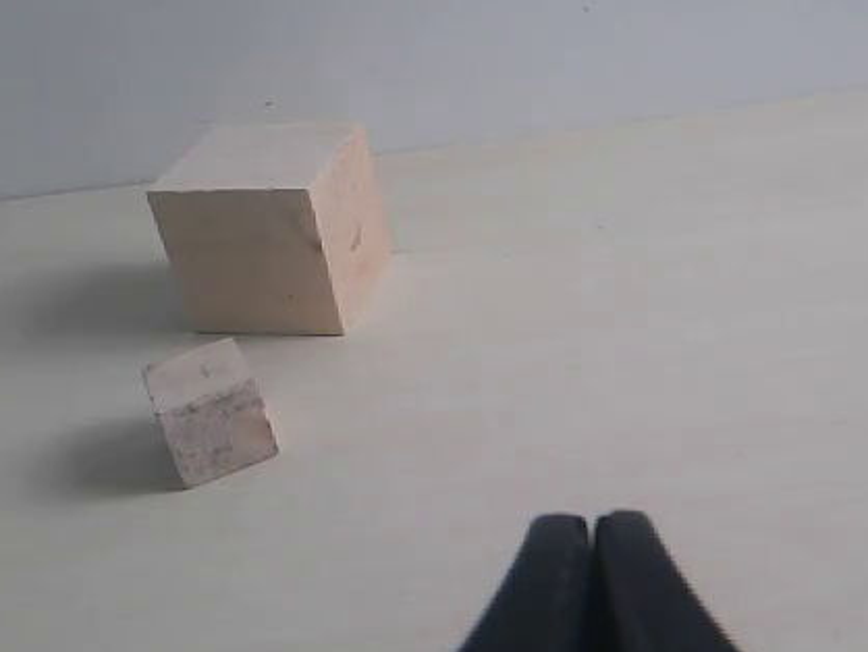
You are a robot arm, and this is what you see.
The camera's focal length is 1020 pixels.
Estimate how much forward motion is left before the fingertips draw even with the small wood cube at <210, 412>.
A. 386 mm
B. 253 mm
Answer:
B
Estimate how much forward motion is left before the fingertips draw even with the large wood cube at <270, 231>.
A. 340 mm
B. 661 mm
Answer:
A
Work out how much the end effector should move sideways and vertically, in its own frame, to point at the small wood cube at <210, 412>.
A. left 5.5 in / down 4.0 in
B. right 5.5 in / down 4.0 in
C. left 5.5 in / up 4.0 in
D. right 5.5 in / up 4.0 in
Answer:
A
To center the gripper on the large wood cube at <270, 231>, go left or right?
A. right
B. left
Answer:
B
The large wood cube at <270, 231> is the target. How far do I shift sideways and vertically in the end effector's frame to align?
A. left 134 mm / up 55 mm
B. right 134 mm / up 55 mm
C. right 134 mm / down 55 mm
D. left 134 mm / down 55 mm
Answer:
D
